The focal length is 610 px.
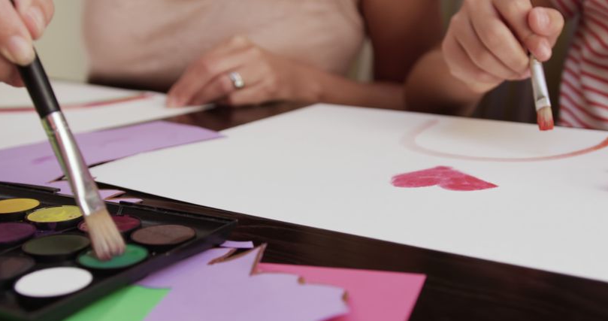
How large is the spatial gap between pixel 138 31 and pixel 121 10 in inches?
1.6

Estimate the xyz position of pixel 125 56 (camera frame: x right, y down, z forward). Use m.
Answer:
(-0.27, -0.16, 0.92)

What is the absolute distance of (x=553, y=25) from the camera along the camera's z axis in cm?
43

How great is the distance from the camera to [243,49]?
2.33 feet

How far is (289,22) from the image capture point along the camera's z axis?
90 cm

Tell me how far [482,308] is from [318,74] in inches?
24.0

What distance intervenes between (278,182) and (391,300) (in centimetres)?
16

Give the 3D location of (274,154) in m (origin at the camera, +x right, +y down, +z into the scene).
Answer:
(-0.02, 0.00, 0.44)

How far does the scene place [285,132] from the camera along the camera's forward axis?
51 centimetres

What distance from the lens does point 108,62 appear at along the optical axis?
3.06 ft

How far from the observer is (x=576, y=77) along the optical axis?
675mm

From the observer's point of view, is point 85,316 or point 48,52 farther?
point 48,52

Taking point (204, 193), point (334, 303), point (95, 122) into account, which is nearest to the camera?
point (334, 303)

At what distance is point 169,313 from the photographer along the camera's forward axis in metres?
0.22

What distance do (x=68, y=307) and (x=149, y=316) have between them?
27 millimetres

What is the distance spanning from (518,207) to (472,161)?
0.34 ft

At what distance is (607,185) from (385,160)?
0.46 ft

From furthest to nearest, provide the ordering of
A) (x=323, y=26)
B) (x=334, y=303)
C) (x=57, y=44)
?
1. (x=57, y=44)
2. (x=323, y=26)
3. (x=334, y=303)

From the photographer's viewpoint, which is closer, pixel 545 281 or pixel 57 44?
pixel 545 281

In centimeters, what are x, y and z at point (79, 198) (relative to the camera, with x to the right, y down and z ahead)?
(-9, 2, 25)

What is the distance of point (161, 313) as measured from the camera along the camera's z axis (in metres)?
0.22

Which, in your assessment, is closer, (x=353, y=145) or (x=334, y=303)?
(x=334, y=303)

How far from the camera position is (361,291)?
235 mm
